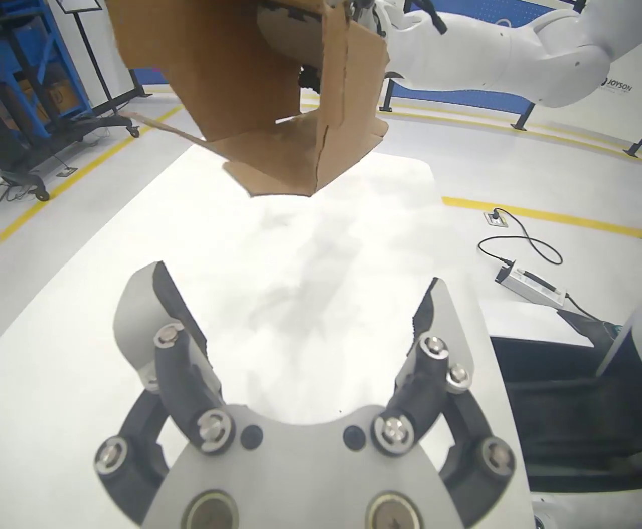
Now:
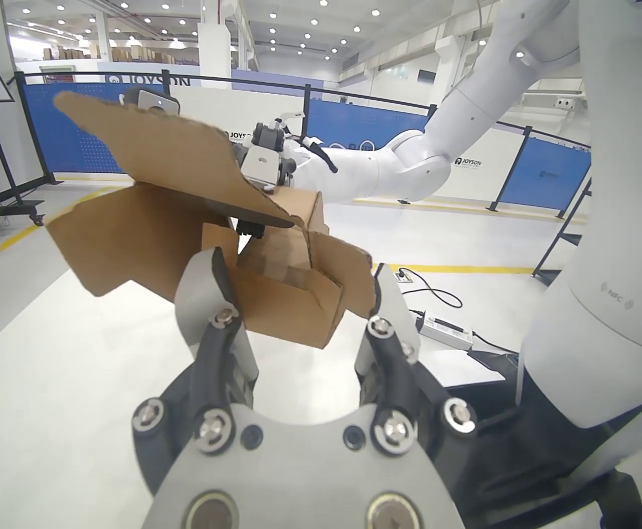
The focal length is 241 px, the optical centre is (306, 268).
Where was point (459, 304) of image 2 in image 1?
[559, 261]
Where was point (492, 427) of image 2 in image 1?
[558, 390]
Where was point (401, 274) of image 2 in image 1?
[495, 216]
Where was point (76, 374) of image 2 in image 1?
[175, 254]
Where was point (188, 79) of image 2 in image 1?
out of view
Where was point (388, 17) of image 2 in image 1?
out of view
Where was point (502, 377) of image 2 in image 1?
[591, 344]
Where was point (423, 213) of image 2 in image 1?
[542, 144]
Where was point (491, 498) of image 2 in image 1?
[536, 453]
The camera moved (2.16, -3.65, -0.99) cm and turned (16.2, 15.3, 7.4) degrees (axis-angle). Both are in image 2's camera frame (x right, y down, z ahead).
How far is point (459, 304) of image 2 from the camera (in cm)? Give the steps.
Match in image 1: (559, 261)
Lens distortion: too large to triangulate
Estimated depth ≈ 153.9 cm
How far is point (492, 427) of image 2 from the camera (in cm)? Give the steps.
Match in image 1: (558, 390)
Lens distortion: too large to triangulate
Estimated depth ≈ 57.9 cm
